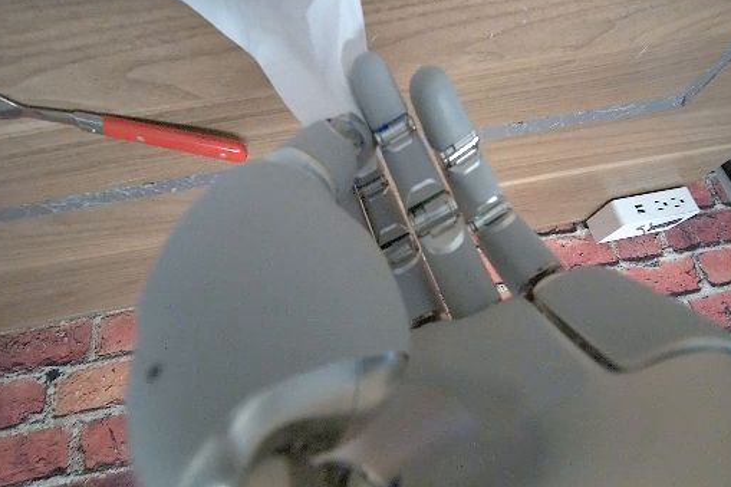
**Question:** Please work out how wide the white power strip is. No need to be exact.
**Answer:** 7 centimetres.

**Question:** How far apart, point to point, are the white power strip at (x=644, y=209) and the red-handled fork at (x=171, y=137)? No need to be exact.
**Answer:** 65 centimetres.

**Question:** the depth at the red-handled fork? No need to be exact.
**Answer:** 23 centimetres.

